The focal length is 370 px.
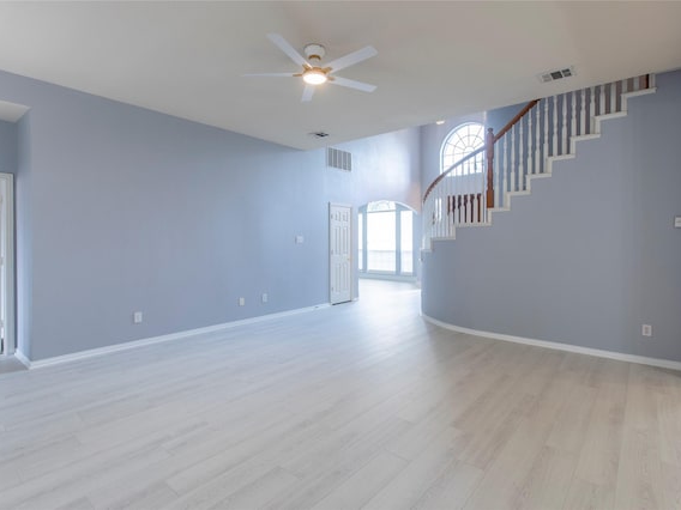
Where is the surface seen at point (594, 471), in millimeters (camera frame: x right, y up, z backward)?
(1434, -1224, -2096)

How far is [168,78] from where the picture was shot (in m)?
3.81

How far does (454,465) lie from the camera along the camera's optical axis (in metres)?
2.16

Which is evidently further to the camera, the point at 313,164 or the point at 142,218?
the point at 313,164

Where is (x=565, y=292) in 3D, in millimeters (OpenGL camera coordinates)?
(2648, -444, -4363)

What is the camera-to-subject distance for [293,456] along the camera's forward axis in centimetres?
227

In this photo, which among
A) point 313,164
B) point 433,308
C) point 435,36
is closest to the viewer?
point 435,36

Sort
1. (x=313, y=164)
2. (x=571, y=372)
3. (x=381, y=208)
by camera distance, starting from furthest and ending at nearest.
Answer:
(x=381, y=208), (x=313, y=164), (x=571, y=372)

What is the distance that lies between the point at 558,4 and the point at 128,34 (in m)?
3.28

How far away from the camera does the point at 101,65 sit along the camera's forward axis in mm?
3535

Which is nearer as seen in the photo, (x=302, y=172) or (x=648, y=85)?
(x=648, y=85)

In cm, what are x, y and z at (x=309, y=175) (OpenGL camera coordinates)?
(-58, 152, -707)

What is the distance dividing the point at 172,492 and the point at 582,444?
96.9 inches

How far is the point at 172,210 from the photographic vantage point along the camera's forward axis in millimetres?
4977

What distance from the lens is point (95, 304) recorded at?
4.28 m

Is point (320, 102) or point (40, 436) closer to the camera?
point (40, 436)

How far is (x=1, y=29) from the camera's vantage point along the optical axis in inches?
116

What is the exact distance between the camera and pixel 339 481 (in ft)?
6.65

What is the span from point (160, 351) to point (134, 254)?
1.24 m

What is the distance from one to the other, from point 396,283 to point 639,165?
7778 mm

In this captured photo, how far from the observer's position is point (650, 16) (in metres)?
2.74

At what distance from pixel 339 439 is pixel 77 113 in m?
4.39

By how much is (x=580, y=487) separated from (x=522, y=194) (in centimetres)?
352
